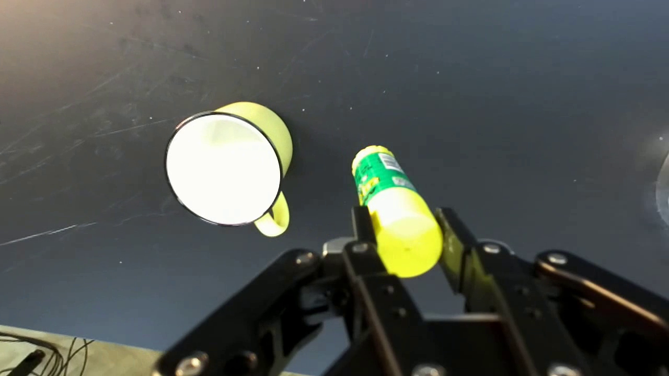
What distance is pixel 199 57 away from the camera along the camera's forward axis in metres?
0.358

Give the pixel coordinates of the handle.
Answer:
(276,216)

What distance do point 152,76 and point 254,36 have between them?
10.8 cm

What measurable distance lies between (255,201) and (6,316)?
1.394 feet

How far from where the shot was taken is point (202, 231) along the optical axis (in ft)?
1.405

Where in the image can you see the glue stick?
(384, 177)

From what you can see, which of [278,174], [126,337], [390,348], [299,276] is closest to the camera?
[390,348]

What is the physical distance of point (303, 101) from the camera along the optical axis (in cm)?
36.8

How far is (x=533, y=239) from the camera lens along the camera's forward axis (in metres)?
0.408

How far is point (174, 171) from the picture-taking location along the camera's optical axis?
307 mm

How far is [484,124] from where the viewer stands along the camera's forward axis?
0.367 meters

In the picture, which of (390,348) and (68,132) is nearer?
(390,348)

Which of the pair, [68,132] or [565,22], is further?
[68,132]

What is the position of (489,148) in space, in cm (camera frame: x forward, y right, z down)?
(37.5, 15.0, -4.1)

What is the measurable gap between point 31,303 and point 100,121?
0.891 feet

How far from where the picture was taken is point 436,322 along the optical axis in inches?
3.76

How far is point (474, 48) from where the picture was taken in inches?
13.48

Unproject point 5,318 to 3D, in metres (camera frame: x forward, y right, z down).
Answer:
(0.492, -0.424, 0.165)

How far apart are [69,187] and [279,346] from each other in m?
0.419
